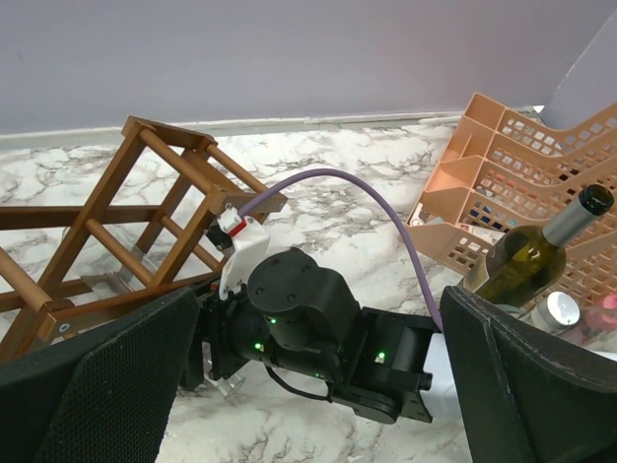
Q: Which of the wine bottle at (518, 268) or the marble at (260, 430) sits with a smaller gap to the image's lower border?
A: The marble.
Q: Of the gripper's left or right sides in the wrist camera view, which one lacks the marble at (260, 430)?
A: Right.
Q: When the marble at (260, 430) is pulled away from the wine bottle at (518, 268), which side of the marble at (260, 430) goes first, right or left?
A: Left.
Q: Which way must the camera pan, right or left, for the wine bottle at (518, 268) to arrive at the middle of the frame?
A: Right.
